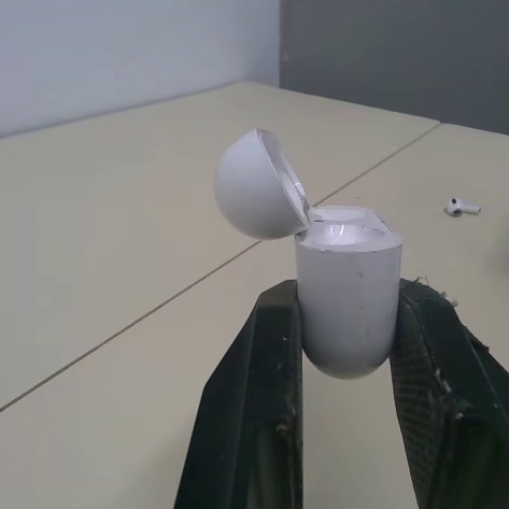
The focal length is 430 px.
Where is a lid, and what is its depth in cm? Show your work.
Pixel: (258, 188)
Endpoints: (233, 145), (282, 237)
Apparent size = sqrt((282 - 233)^2 + (237 - 145)^2) = 104 px
Physical size ≈ 1.9 cm
Distance = focal length * physical size / apparent size = 430 * 1.9 / 104 = 7.9 cm
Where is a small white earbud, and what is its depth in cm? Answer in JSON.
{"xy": [456, 207], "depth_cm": 36.1}
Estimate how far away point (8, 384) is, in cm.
21.3
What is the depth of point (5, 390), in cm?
21.0
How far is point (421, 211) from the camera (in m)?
0.375
